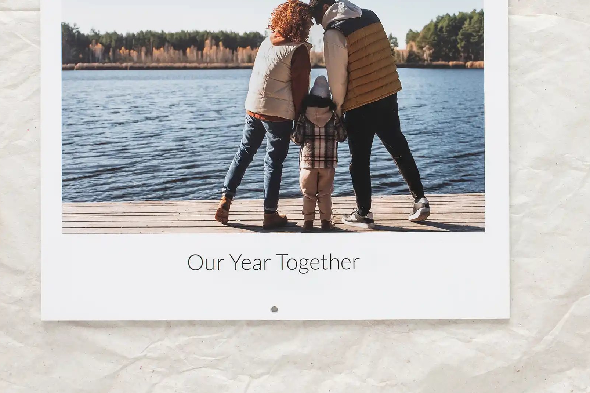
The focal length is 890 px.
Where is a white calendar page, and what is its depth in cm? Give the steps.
Pixel: (206, 139)
Edge pixels: (44, 129), (507, 136)
Size in the image = sqrt((507 - 44)^2 + (136 - 129)^2) = 463 px
True size ≈ 27.8 cm
Distance = focal length * true size / size in the image = 890 * 27.8 / 463 = 53.4 cm
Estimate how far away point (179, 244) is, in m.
0.531
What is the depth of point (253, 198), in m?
0.530
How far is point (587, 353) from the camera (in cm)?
53.6
